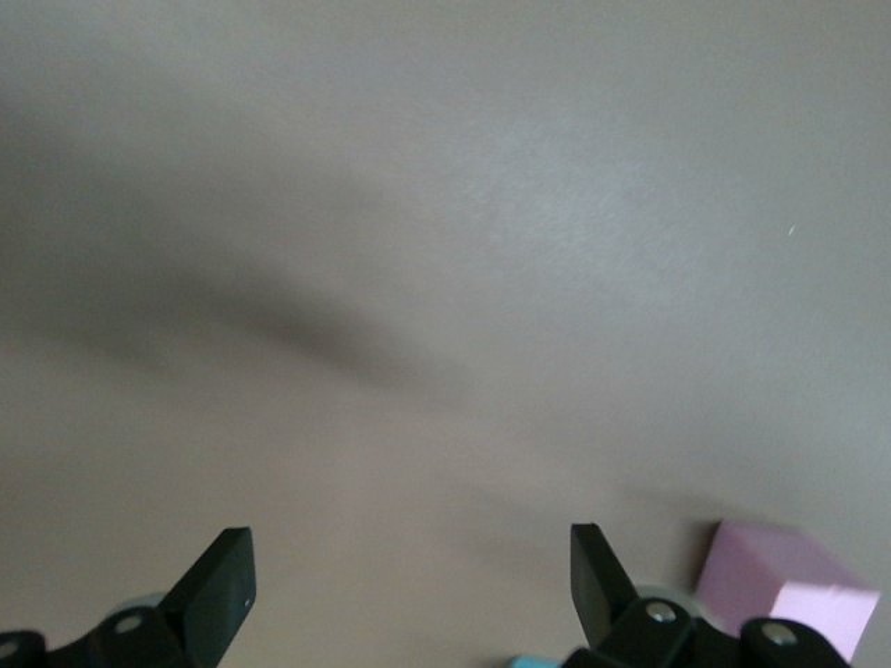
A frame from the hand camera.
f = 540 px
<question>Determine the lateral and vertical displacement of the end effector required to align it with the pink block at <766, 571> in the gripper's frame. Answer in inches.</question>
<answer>7.5 in to the right and 3.5 in down</answer>
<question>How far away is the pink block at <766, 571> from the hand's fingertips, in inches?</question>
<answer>9.7 in</answer>
